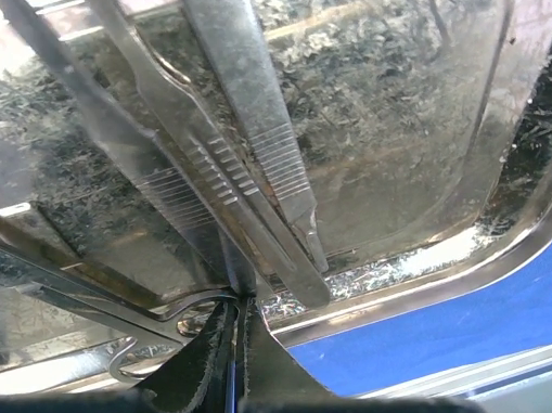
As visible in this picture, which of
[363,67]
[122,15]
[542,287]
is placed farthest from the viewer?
[542,287]

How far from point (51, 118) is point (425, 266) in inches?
5.16

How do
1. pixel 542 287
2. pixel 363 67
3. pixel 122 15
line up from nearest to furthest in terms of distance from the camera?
pixel 122 15 < pixel 363 67 < pixel 542 287

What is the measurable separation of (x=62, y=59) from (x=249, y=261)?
0.074m

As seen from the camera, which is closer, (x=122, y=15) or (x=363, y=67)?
(x=122, y=15)

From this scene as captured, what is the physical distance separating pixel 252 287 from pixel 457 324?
0.382 ft

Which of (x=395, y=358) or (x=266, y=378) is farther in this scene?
(x=395, y=358)

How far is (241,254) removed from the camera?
12.3 cm

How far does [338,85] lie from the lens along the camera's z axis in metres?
0.093

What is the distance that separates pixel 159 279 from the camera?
122 mm

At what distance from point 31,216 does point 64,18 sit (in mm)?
47

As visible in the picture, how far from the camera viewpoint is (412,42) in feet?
0.297

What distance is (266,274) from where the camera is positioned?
0.134 meters

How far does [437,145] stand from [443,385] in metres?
0.210

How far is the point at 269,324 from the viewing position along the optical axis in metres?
0.151

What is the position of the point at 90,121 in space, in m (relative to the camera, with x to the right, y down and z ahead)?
(-0.036, -0.016, 0.082)

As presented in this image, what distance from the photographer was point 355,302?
0.162 meters

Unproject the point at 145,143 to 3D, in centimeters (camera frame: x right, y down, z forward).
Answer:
(-2.7, -1.3, 8.8)

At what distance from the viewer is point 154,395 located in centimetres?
6.8

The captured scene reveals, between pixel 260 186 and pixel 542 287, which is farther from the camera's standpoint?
pixel 542 287

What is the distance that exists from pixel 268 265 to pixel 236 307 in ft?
0.059

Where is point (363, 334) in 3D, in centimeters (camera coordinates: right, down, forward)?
(3.8, 5.6, 18.4)

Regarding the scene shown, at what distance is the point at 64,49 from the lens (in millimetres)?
72
